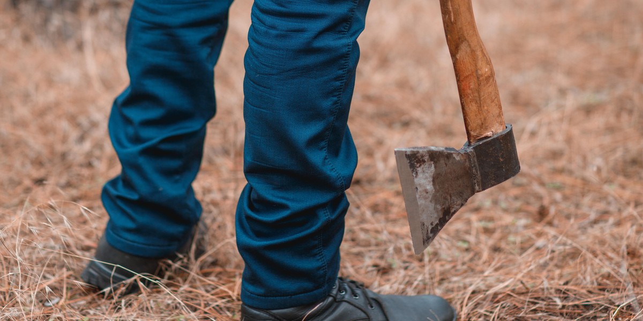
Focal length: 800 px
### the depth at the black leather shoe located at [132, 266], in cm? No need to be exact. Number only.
122

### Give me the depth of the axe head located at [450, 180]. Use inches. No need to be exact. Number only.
41

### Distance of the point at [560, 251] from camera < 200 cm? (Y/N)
Y.

